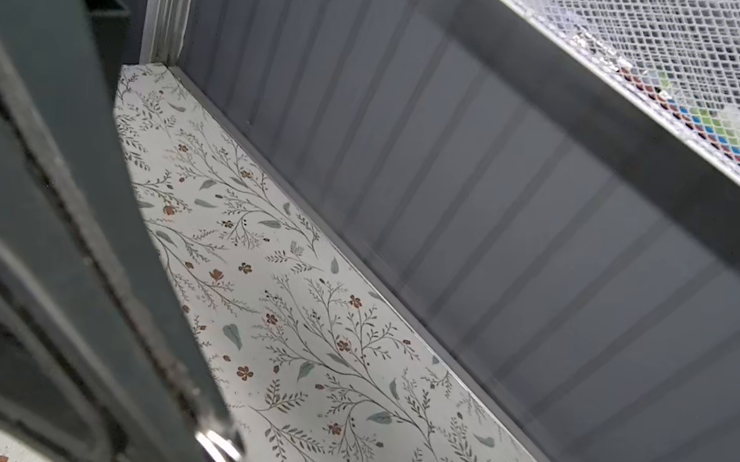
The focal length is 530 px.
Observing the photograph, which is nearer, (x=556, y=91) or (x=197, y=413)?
(x=197, y=413)

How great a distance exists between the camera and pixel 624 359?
0.587m

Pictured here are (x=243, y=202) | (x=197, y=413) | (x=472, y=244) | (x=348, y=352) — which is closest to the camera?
(x=197, y=413)

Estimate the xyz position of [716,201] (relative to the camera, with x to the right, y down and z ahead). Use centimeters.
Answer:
(29.8, -1.9, 51.7)

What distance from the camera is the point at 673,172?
530 millimetres

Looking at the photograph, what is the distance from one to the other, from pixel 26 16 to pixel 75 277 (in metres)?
0.035

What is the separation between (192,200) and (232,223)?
0.195ft

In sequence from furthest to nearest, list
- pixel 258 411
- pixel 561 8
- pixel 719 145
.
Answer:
pixel 258 411
pixel 561 8
pixel 719 145

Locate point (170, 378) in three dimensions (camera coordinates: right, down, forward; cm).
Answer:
(-2.5, 1.8, 6.2)

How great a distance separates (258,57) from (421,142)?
294mm

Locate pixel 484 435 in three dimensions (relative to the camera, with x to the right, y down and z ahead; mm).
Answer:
(130, 226, 611)

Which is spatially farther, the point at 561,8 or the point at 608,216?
the point at 608,216

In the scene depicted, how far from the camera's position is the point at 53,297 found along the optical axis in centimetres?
5.6

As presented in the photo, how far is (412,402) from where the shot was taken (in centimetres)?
59.6

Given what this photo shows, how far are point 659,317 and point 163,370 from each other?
23.16 inches

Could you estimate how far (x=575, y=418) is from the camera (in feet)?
2.075

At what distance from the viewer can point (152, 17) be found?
0.834 metres

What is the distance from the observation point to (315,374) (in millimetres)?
560

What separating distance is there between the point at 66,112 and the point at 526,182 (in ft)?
1.901

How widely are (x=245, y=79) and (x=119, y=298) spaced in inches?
31.94

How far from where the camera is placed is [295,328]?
0.592 metres

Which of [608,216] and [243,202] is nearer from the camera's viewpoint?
[608,216]

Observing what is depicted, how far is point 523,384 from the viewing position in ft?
2.169
